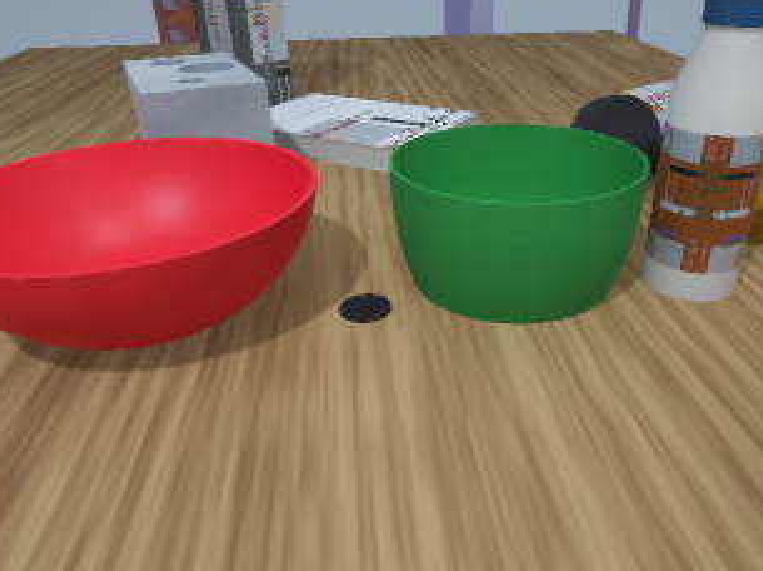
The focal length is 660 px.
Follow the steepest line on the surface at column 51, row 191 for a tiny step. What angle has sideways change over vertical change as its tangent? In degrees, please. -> roughly 22 degrees
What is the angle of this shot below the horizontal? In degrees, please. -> roughly 28 degrees
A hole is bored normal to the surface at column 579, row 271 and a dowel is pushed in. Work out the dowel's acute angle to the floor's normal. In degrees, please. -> roughly 81 degrees
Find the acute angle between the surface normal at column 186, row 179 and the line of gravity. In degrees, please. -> roughly 64 degrees
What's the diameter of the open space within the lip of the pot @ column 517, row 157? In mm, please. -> roughly 122 mm
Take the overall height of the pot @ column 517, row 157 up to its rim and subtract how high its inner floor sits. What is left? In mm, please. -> roughly 55 mm
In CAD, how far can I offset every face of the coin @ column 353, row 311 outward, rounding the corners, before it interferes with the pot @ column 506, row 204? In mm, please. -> roughly 16 mm
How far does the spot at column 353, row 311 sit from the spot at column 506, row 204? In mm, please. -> roughly 94 mm
